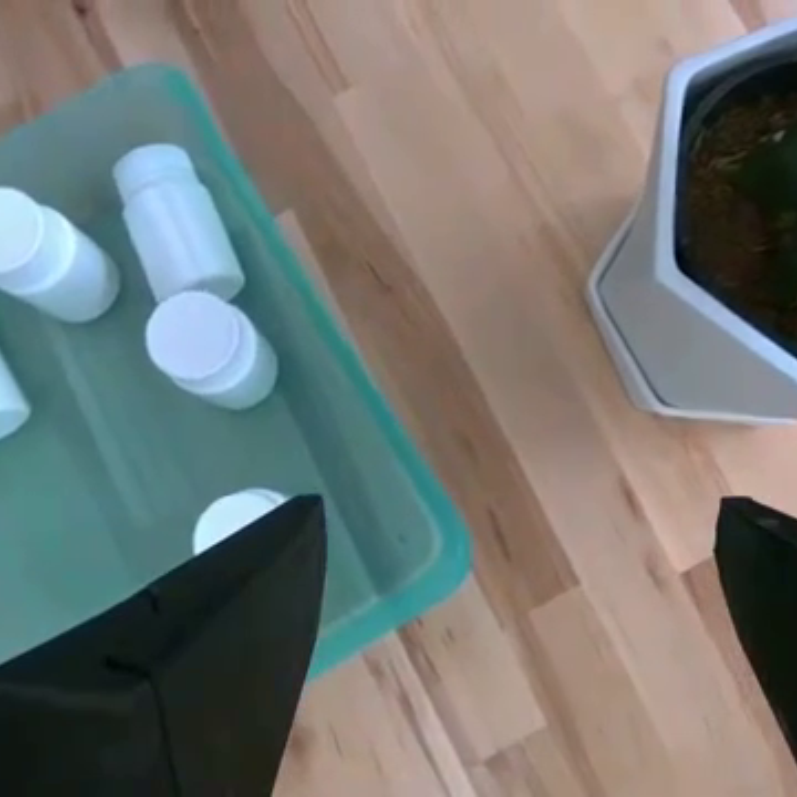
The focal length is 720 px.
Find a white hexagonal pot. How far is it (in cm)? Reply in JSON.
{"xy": [705, 368], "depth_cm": 26.6}
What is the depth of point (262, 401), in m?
0.348
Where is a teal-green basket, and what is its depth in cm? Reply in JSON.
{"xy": [40, 523], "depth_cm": 33.3}
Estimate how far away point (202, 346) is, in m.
0.279
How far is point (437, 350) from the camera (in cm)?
35.7
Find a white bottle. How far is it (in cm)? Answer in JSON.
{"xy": [21, 244], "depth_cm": 28.1}
